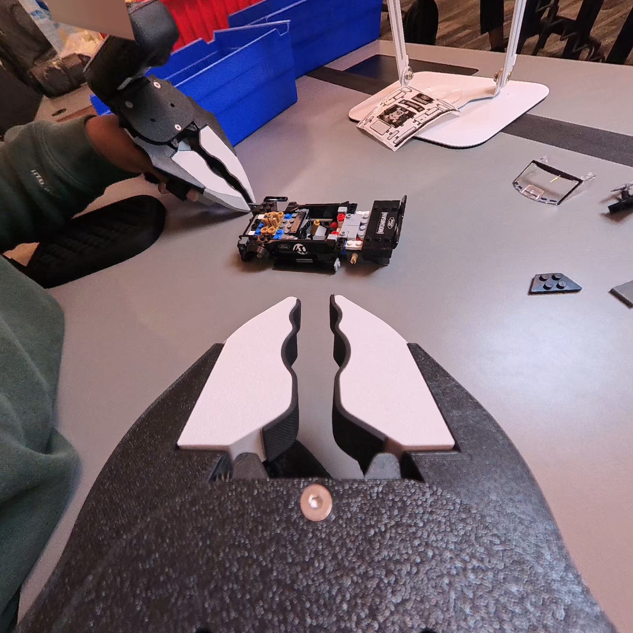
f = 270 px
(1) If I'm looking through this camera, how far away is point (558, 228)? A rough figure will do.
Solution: 22 cm
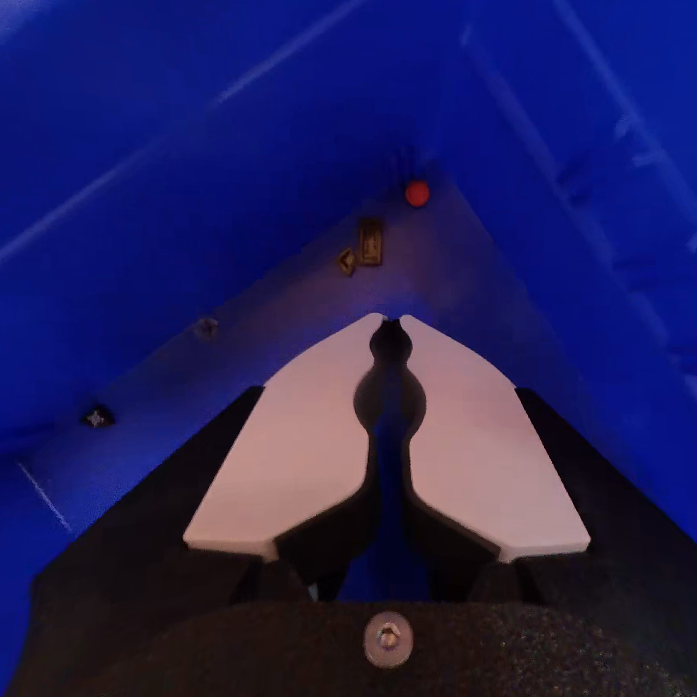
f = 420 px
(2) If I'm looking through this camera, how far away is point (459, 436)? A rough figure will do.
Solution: 8 cm
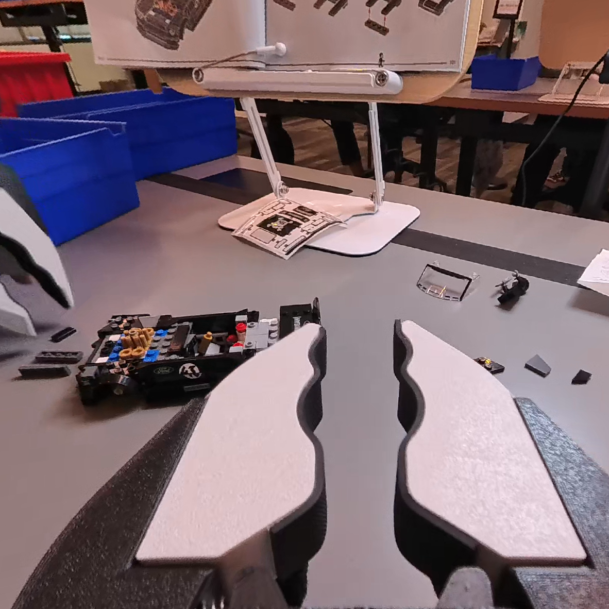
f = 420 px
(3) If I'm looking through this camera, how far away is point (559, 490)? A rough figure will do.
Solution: 6 cm
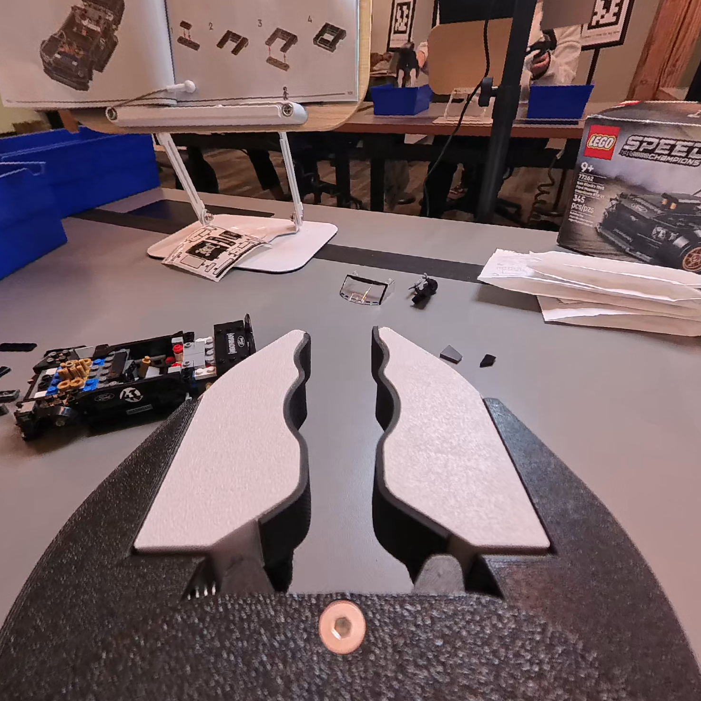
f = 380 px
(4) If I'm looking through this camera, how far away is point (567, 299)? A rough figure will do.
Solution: 36 cm
